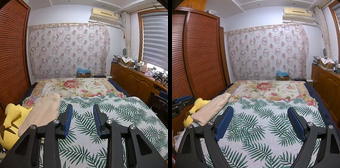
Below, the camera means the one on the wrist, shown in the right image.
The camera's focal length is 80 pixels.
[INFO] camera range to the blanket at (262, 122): 0.3 m.
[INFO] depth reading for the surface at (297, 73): 1.9 m.
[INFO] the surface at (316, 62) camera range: 1.5 m.
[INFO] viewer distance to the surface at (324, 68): 1.2 m.
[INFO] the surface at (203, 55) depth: 0.9 m.
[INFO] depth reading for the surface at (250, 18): 1.7 m.
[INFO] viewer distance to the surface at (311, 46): 1.6 m.
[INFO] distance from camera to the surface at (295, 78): 2.0 m.
